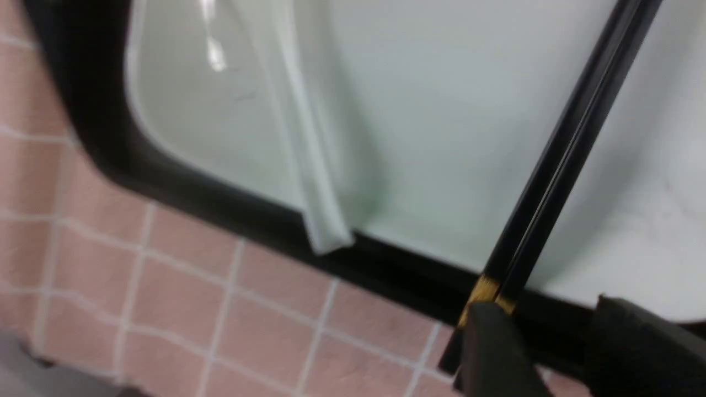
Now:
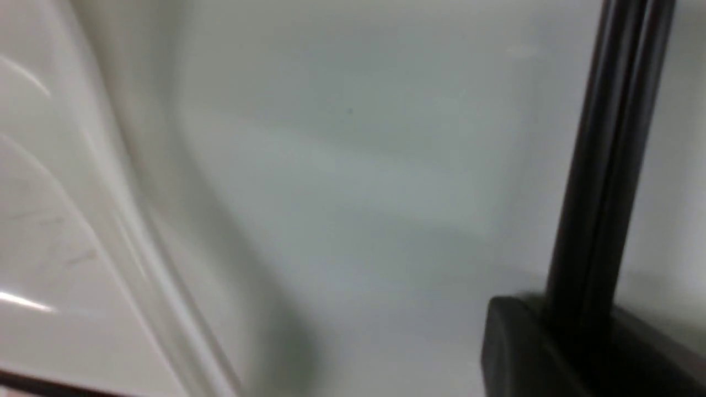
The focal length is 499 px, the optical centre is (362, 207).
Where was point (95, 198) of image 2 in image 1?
[270, 53]
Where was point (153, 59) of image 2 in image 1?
out of view
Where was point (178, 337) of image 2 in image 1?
[302, 161]
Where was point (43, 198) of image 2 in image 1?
[239, 54]
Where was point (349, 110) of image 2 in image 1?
out of view
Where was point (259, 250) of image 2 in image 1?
[366, 92]
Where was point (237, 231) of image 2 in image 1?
[354, 77]
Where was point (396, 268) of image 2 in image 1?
[453, 106]
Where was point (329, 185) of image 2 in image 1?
[416, 43]
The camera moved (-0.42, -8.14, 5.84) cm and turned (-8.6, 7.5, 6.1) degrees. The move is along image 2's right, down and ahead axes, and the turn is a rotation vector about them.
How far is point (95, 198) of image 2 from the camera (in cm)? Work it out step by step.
Same point in image 1: (270, 53)
Lens distortion: small
Corrected for the turn = (270, 53) rotated by (8.6, -7.5, -6.1) degrees = (171, -26)
Shift in y = -26 − 198 = -224 px
Pixels from centre = -26 − 207 = -233 px
Depth = (focal length × move down − pixels from centre × move ahead) / shift = (499 × (-8.14) − (-233) × 5.84) / (-224) = (-4061.86 − (-1360.72)) / (-224) = -2701.14 / (-224) = 12.1 cm
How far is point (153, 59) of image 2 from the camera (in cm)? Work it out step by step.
Same point in image 1: out of view, so can't triangulate
Depth by eye ≈ 10.5 cm
